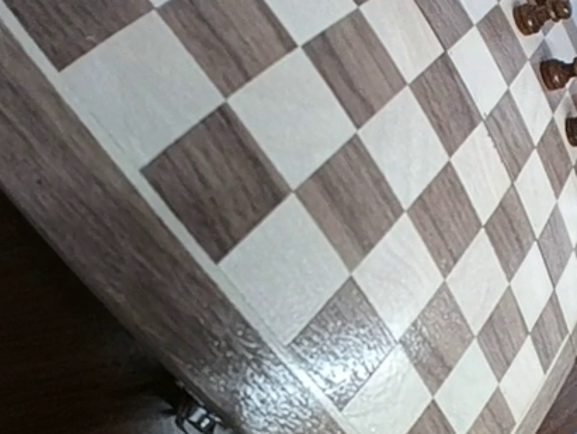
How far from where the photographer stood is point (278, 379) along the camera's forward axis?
0.410 ft

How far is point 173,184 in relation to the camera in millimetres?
113

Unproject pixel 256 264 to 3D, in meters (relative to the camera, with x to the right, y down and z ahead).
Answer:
(-0.008, 0.012, 0.123)

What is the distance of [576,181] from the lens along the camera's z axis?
0.719 ft

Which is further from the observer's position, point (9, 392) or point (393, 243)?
point (393, 243)

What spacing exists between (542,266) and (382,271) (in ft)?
0.333

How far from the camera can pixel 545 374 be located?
7.87 inches

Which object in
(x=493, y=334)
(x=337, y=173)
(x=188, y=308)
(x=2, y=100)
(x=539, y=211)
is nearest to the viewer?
(x=2, y=100)

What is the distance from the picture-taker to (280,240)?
12.7 centimetres

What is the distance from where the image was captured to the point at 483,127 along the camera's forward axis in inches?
6.90

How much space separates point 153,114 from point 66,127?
0.070 ft

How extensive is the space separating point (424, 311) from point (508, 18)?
5.64 inches

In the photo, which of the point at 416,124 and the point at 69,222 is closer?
the point at 69,222

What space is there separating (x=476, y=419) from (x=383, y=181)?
4.19 inches

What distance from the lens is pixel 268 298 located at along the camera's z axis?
0.409 ft

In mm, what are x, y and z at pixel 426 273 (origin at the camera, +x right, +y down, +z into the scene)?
(47, 18, 155)

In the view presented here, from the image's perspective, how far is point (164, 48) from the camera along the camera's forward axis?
0.369ft

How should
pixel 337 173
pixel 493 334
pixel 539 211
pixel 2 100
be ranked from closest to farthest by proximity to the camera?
pixel 2 100 < pixel 337 173 < pixel 493 334 < pixel 539 211

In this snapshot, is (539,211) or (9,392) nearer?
(9,392)

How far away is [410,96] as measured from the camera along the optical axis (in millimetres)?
155

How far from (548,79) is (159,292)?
8.06 inches

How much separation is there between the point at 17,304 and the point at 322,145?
0.096 metres

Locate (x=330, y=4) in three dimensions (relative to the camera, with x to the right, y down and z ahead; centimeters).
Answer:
(1.4, -6.7, 13.9)
